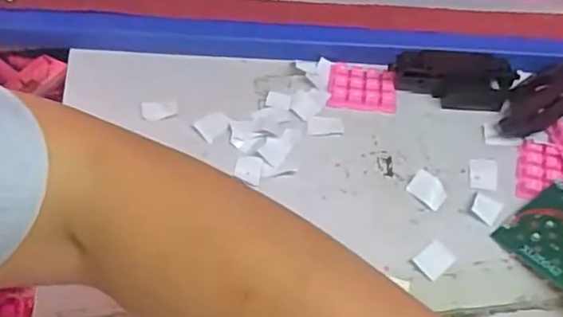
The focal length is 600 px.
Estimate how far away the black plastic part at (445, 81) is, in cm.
51.3
